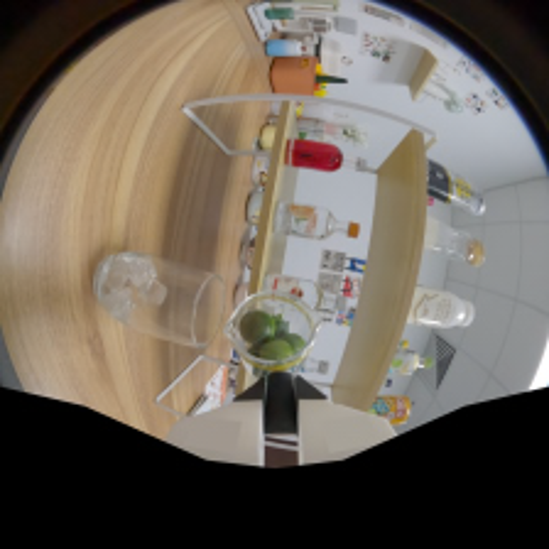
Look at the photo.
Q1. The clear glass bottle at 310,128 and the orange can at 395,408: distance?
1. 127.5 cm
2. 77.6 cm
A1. 2

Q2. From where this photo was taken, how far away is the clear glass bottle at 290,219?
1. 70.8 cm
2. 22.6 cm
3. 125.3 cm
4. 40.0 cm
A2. 2

